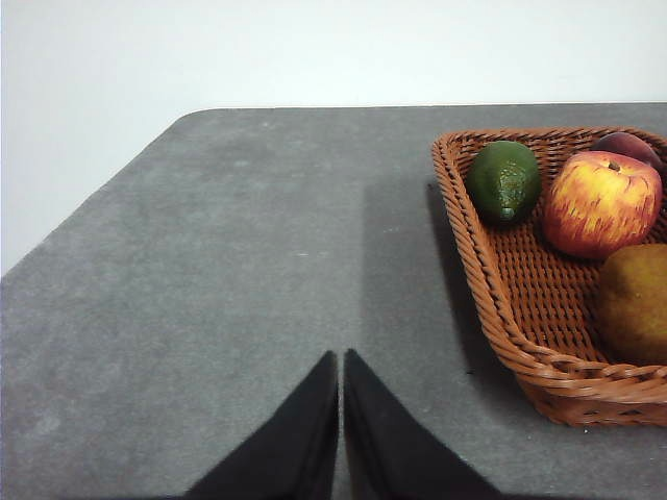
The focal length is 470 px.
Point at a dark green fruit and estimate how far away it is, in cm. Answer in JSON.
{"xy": [505, 180], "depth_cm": 35.2}
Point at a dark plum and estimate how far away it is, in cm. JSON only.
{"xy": [625, 144], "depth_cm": 35.9}
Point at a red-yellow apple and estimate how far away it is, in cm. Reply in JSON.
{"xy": [601, 203], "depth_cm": 30.0}
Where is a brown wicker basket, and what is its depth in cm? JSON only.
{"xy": [490, 282], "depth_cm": 23.9}
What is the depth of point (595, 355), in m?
0.263
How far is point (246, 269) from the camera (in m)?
0.360
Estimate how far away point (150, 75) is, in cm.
69.0
